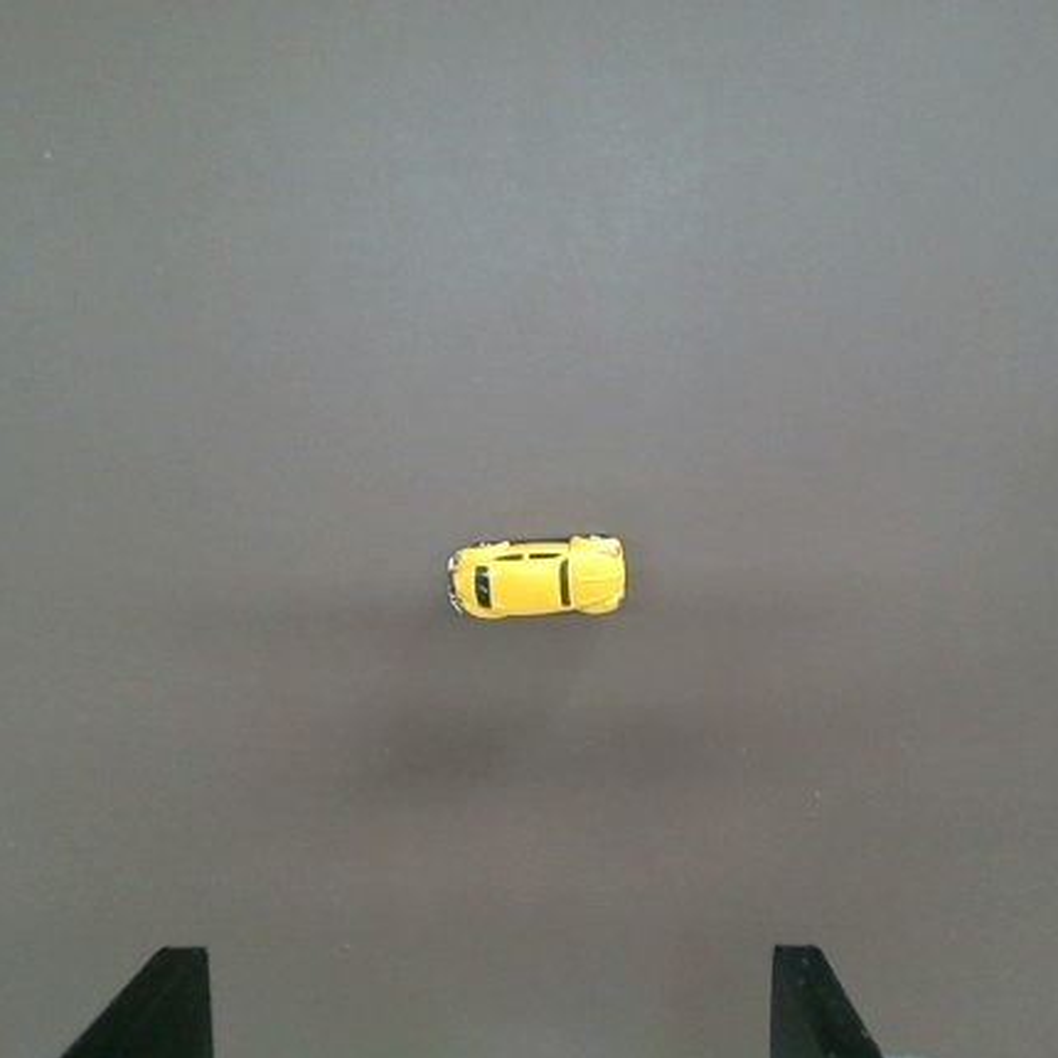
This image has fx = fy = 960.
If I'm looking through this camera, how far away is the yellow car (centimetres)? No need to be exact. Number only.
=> 58
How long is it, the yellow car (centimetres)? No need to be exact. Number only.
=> 11
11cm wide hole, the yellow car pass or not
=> yes
